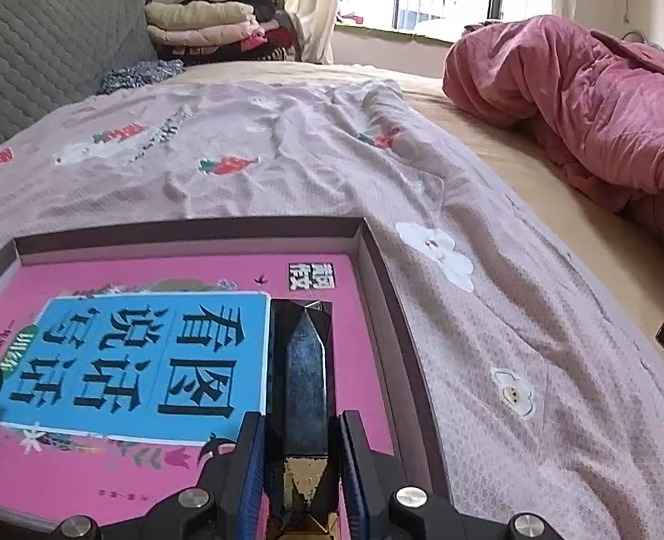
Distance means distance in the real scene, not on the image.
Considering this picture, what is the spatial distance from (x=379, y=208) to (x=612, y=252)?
1.034 feet

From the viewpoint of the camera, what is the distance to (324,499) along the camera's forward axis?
95mm

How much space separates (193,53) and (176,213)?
1640 mm

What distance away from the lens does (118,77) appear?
1116 millimetres

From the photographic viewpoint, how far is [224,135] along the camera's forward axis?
21.30 inches

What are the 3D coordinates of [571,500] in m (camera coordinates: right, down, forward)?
(0.128, 0.112, 0.147)

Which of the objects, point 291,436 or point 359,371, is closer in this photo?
point 291,436

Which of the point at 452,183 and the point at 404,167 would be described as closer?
the point at 452,183

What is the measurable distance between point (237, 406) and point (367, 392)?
0.07m

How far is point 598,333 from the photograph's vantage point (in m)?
0.25

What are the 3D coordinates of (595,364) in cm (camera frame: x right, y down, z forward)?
(18.0, 5.7, 21.4)

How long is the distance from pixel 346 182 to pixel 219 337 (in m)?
0.25

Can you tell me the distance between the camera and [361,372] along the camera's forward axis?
0.655 ft

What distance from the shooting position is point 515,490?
0.14 meters

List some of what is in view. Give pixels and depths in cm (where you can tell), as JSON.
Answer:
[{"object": "red quilt", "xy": [657, 145]}, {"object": "dark faceted box", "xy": [301, 387], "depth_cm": 11.3}]

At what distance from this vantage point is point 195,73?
130.5cm

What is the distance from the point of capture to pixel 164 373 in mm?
190

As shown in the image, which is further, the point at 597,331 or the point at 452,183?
the point at 452,183
